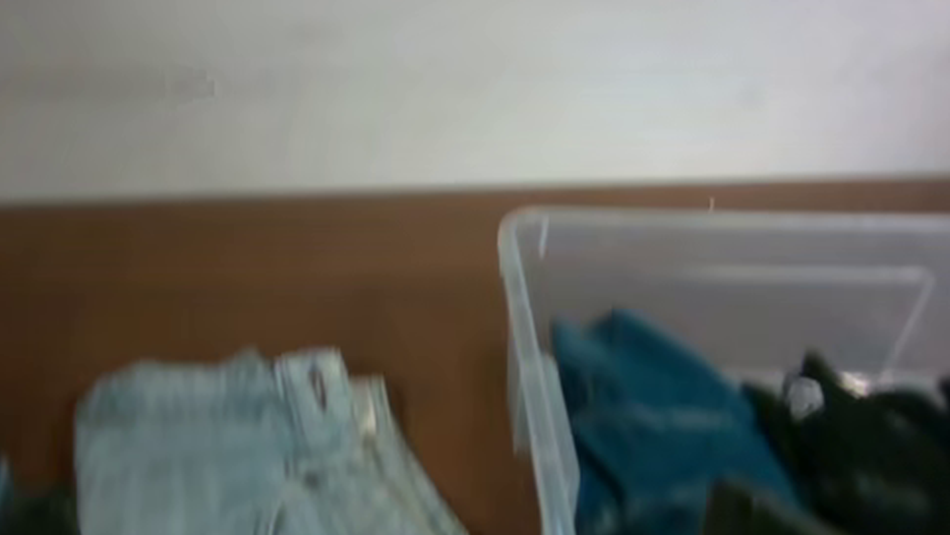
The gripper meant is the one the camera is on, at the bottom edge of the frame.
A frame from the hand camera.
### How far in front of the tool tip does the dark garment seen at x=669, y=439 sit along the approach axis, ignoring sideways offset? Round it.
Approximately 0.21 m.

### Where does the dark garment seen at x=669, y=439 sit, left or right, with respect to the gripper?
Right.

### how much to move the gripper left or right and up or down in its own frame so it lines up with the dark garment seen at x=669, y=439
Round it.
Right by 0.15 m, down by 0.16 m.

